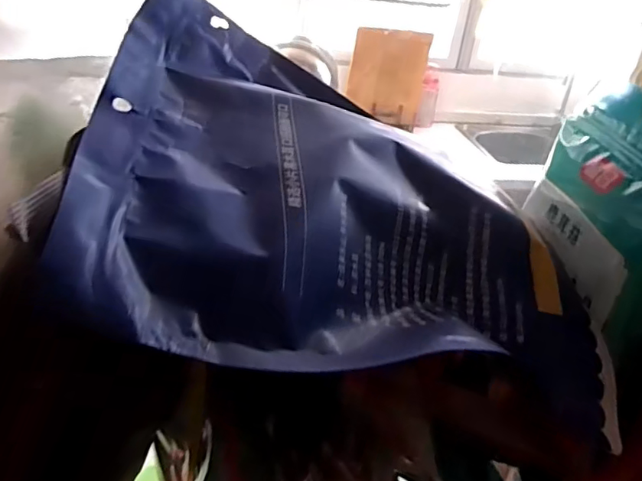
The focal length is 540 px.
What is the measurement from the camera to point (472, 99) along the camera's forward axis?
2.180 metres

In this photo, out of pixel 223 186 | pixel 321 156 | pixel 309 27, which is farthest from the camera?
pixel 309 27

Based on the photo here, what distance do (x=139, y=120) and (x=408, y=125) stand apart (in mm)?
1955

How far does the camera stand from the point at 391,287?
0.857ft

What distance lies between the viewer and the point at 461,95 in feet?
7.186

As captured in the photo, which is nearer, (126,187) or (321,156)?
(126,187)

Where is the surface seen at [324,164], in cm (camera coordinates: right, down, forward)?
(0.2, -3.7, 25.9)

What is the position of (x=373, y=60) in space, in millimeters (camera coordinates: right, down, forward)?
(189, -648, 1887)

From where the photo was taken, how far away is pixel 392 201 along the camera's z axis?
0.275 m

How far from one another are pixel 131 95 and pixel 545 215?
282 millimetres

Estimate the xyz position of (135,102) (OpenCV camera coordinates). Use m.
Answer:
(-0.084, -0.063, 0.246)

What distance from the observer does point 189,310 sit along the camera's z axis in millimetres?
185

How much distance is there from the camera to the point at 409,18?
2122 millimetres

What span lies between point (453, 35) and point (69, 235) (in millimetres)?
2204

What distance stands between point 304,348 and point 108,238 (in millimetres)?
79

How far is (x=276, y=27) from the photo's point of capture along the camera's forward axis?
1.949 meters

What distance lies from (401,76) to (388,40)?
0.151 m

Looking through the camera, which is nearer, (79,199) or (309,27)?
(79,199)

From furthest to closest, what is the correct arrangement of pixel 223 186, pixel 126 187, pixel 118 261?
pixel 223 186, pixel 126 187, pixel 118 261

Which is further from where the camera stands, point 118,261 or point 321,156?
point 321,156

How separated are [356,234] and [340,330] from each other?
51mm

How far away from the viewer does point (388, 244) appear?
26.7 centimetres

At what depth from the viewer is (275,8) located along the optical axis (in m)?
1.919
